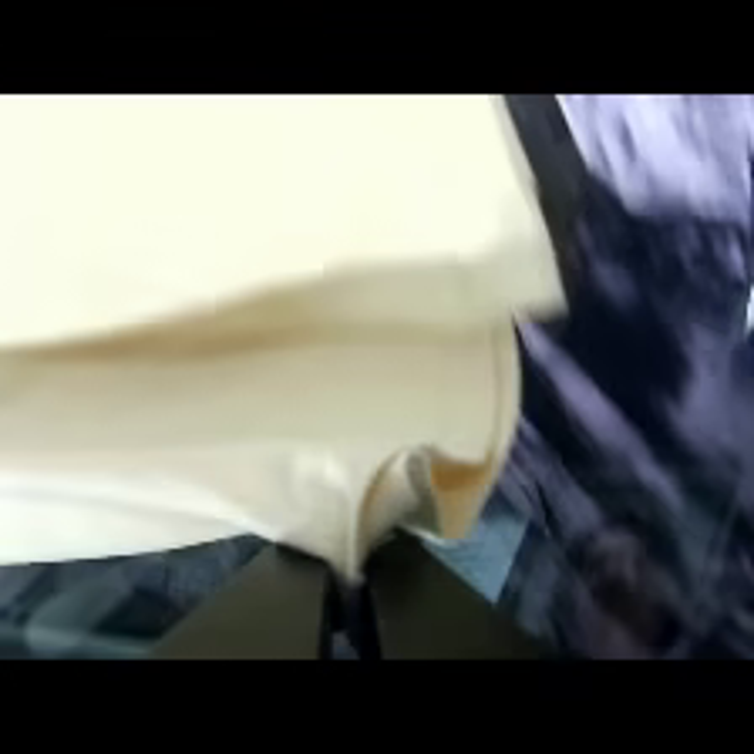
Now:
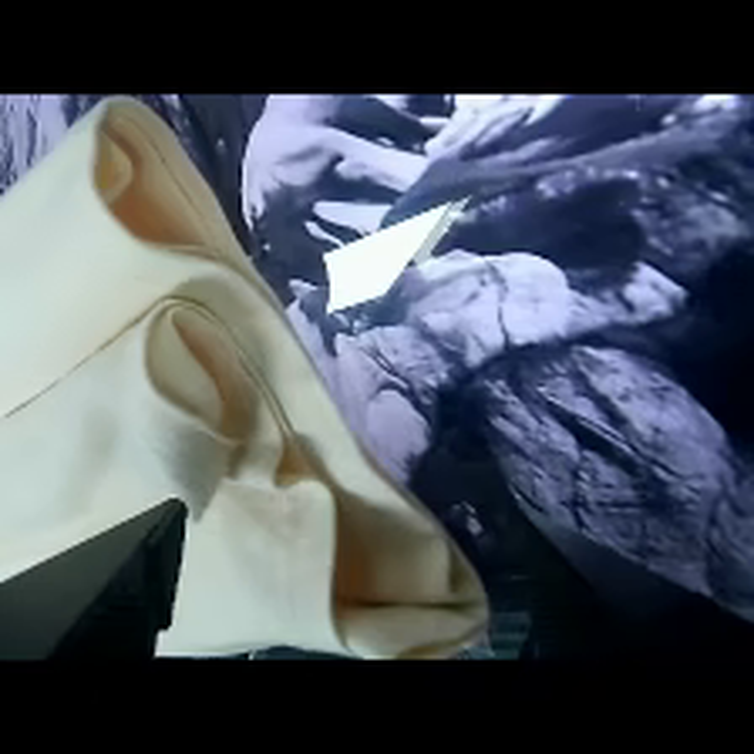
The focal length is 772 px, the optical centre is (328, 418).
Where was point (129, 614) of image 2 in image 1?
on the gripper
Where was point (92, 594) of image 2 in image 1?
on the gripper
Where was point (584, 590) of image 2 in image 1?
on the gripper
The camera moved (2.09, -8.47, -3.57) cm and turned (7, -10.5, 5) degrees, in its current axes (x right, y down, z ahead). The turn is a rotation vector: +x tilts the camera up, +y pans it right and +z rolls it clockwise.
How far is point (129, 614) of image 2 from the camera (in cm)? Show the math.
In image 1: it moves with the camera, so can't triangulate
Depth by eye ≈ 13.6 cm
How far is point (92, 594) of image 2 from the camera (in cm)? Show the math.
In image 1: it moves with the camera, so can't triangulate
Depth by eye ≈ 11.9 cm
